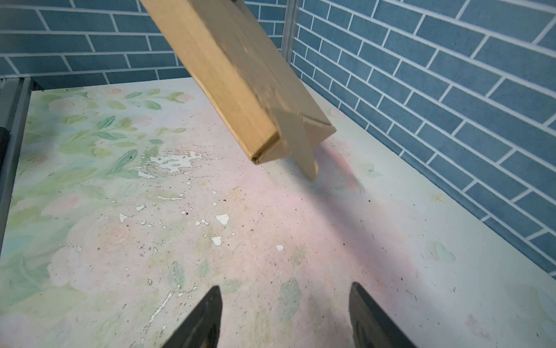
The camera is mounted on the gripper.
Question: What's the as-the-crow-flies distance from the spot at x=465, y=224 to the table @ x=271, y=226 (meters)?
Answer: 0.396 m

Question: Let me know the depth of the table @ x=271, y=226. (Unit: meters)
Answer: 0.320 m

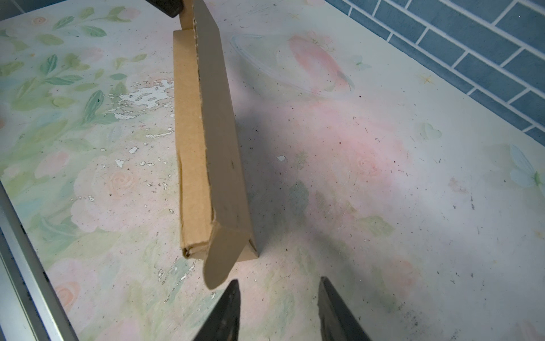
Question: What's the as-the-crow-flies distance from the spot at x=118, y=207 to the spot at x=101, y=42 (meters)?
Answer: 0.330 m

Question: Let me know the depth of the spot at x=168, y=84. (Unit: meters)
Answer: 0.346 m

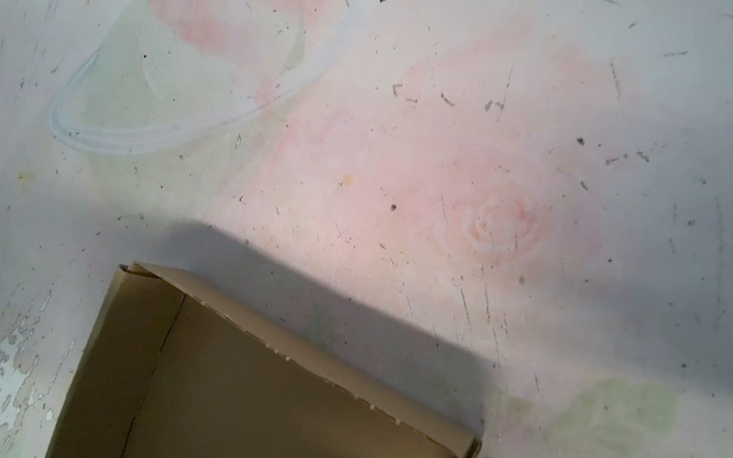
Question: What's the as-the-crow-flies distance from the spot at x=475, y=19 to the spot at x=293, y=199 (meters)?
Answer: 0.138 m

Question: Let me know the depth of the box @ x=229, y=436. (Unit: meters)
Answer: 0.224 m

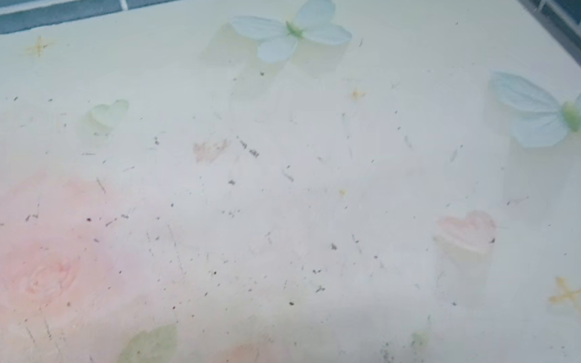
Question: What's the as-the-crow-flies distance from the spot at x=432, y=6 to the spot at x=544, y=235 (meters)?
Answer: 0.260 m

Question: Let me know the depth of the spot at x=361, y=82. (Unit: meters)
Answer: 0.424 m

